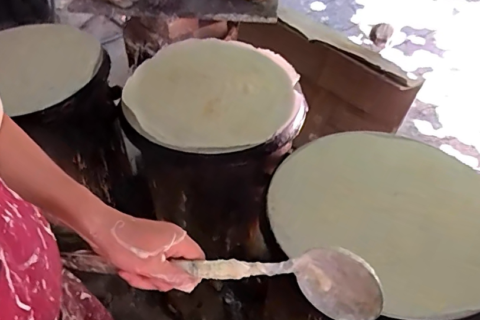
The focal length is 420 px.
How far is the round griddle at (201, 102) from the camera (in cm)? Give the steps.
Edge pixels: (121, 96), (303, 96)
Actual span ≈ 40.9 cm
Span in pixels = 303 - 121 = 182 px
Distance from the camera = focal length · actual span / span in pixels = 420 · 40.9 / 182 = 94.4 cm
